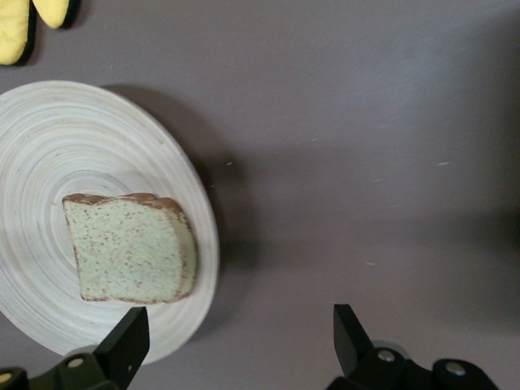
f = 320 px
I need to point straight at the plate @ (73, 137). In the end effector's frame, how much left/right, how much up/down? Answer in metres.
left by 0.176, up by 0.100
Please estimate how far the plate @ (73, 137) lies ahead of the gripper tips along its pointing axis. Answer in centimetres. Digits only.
16.2
